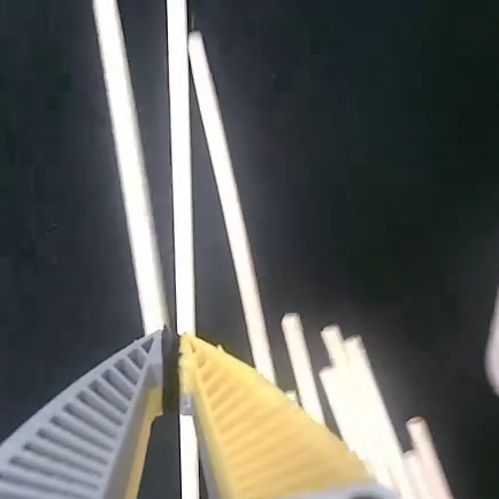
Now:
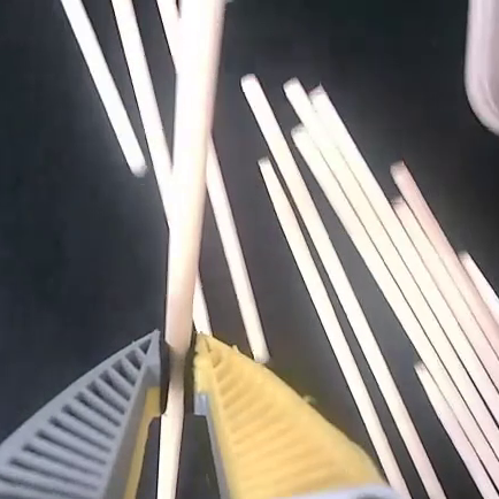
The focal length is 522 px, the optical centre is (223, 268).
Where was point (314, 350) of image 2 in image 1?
out of view
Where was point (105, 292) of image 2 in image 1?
hidden
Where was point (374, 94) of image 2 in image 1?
[414, 337]
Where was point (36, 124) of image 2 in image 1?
[68, 291]
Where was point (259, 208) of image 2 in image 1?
hidden
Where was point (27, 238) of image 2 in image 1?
[23, 404]
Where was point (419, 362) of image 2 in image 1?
out of view
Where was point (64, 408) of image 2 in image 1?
on the gripper
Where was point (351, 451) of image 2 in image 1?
on the gripper
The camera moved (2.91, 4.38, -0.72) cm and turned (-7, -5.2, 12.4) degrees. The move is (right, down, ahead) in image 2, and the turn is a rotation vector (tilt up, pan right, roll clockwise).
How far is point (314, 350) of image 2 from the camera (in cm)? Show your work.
In image 1: out of view, so can't triangulate
Depth ≈ 19.3 cm
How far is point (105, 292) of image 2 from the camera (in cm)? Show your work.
In image 1: hidden, so can't triangulate
Depth ≈ 18.7 cm
